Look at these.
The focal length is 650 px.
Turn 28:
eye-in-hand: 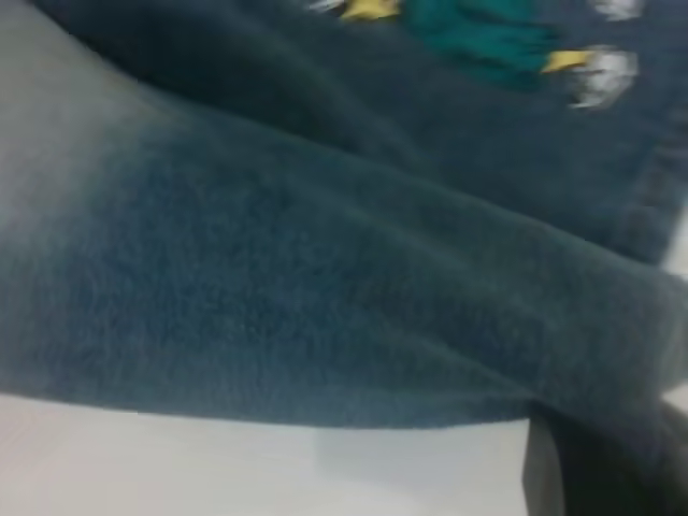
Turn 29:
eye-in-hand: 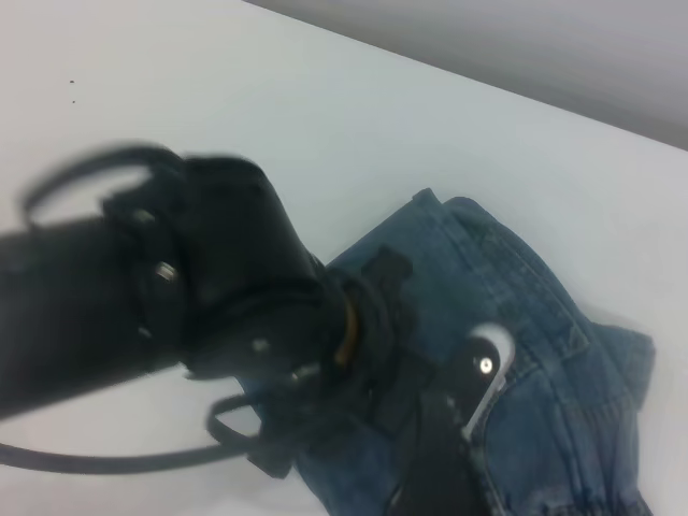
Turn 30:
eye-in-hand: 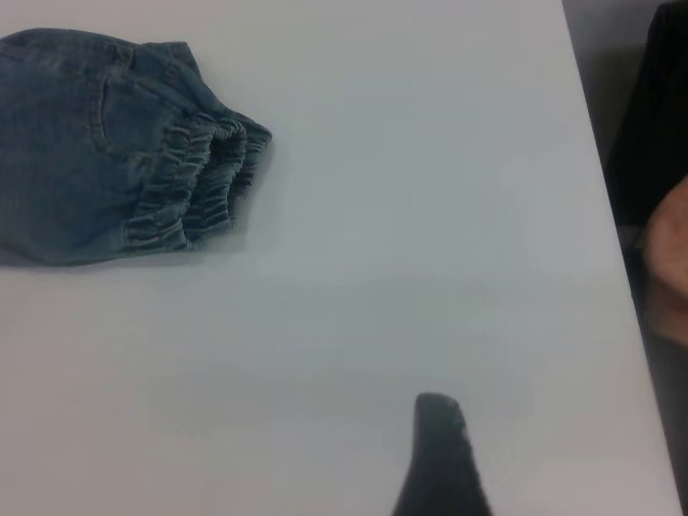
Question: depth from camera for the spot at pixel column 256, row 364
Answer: 44.3 cm from the camera.

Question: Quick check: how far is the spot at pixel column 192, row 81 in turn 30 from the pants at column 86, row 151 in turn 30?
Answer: Approximately 10.5 cm.

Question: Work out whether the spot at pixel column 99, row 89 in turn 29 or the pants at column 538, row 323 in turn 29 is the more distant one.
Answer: The spot at pixel column 99, row 89 in turn 29 is further.

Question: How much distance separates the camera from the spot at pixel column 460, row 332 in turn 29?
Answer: It's roughly 44.9 cm from the lens.

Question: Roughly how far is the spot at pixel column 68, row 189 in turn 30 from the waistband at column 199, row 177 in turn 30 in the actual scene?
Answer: Just about 9.9 cm.

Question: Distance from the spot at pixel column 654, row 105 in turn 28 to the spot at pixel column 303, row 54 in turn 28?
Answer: Estimated: 13.4 cm.

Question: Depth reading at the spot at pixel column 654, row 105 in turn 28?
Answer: About 25.0 cm from the camera.

